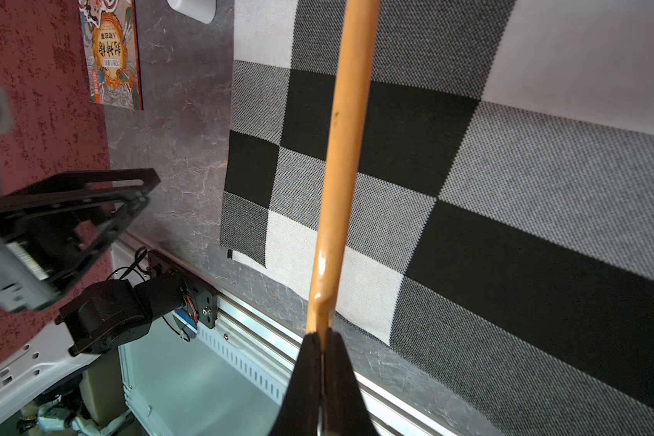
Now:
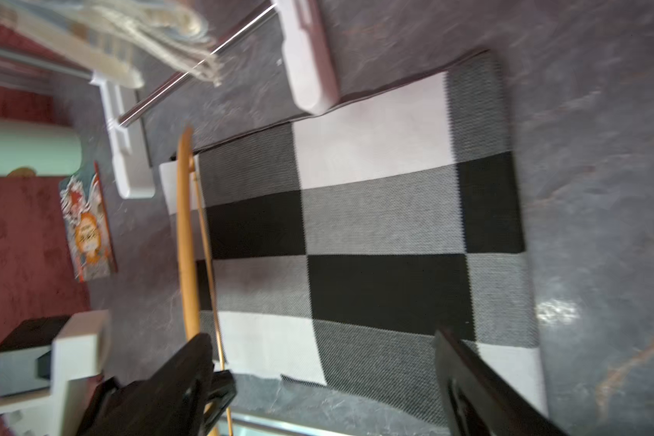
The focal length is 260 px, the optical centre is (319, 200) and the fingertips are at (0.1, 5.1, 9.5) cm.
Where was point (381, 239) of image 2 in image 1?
[592, 232]
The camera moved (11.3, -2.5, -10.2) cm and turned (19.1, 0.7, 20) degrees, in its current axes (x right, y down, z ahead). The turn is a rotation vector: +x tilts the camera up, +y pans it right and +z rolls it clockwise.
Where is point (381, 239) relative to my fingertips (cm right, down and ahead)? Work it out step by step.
In image 1: (592, 232)
Lens distortion: small
With the camera's turn undone = (592, 232) rotated by (-19.1, -0.7, -20) degrees = (604, 222)
Disparity in x = 604 - 381 = 223 px
Pixels from centre = 604 - 319 = 285 px
Depth = (focal length * move right - pixels from centre * move ahead) / disparity = (260 * 11.3 - 285 * (-10.2)) / 223 = (2938 - (-2907)) / 223 = 5845 / 223 = 26.2 cm
Right of the camera ~ 6.2 cm
Down from the camera ~ 3.7 cm
Offset = (right, down, depth) - fingertips = (6.2, 3.7, 26.2) - (0.1, 5.1, 9.5) = (6.1, -1.4, 16.7) cm
Would closing now pinch that exact spot? no
